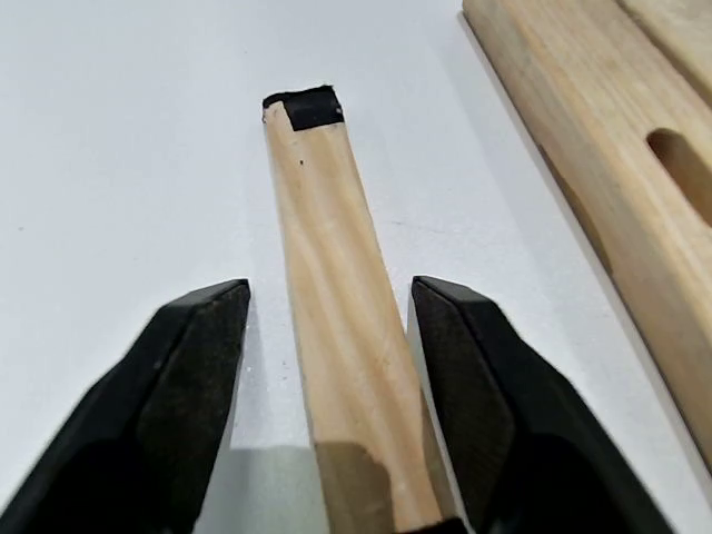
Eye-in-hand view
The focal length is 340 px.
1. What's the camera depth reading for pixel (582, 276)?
Approximately 4 inches
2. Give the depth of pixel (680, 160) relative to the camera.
Approximately 4 inches
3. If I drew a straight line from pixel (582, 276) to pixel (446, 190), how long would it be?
Approximately 2 inches
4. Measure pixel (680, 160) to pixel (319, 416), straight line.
Approximately 5 inches
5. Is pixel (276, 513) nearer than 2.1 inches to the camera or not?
No
